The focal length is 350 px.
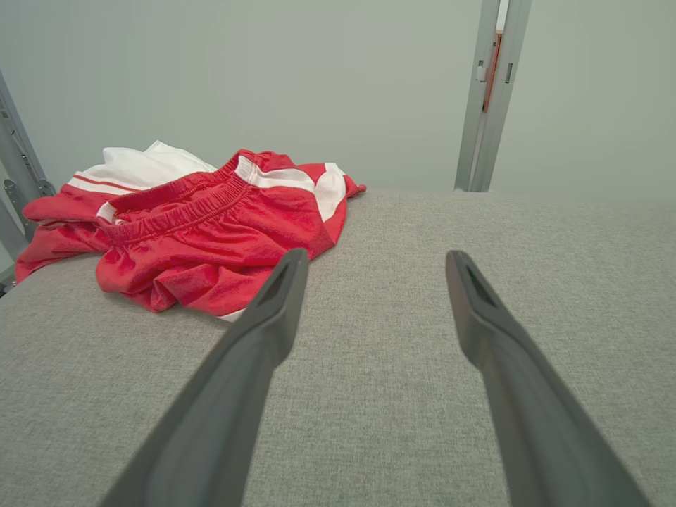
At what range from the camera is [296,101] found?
695 millimetres

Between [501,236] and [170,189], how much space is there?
31.9 cm

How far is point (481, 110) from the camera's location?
66.0 cm

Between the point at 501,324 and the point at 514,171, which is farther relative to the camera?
the point at 514,171

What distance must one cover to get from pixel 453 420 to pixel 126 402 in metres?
0.192

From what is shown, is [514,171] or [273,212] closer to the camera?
[273,212]

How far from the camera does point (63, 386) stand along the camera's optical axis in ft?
0.737

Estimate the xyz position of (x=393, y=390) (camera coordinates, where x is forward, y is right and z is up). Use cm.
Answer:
(20.7, 3.4, -8.2)

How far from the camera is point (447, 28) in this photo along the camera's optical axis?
0.591 metres

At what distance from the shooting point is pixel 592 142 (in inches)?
25.83

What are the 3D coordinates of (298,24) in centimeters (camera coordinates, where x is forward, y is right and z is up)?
(61.8, -7.3, 42.0)

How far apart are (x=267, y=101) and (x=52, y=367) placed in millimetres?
607

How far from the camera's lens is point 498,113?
2.143ft

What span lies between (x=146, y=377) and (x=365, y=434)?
14.1cm

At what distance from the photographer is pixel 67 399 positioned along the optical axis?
0.216 meters

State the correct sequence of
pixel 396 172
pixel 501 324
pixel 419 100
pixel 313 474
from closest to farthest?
pixel 501 324, pixel 313 474, pixel 419 100, pixel 396 172

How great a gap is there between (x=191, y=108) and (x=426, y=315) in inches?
27.47

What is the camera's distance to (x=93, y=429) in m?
0.201

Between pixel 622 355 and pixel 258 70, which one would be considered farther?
pixel 258 70

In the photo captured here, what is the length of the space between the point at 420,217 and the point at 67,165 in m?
0.877

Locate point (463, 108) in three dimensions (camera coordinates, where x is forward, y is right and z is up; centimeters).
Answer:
(66.3, 25.3, 29.2)

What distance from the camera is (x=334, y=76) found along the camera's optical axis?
2.168ft

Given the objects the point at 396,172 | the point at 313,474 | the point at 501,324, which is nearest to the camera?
the point at 501,324
